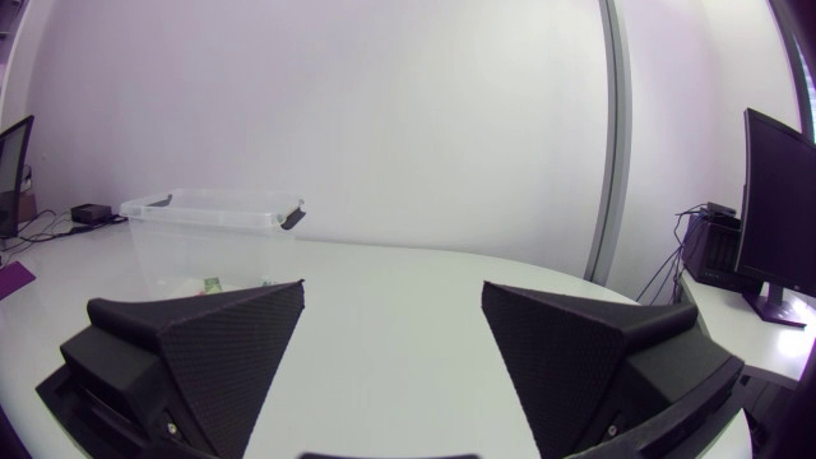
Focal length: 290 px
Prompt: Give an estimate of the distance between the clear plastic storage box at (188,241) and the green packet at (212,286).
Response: From the clear plastic storage box at (188,241) to the green packet at (212,286) it is 0.072 m.

